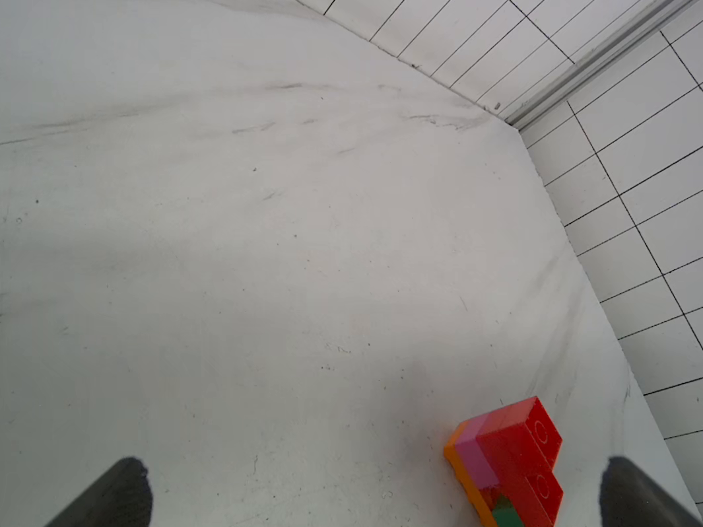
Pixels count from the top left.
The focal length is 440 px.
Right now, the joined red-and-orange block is 22.7 cm from the gripper tips.
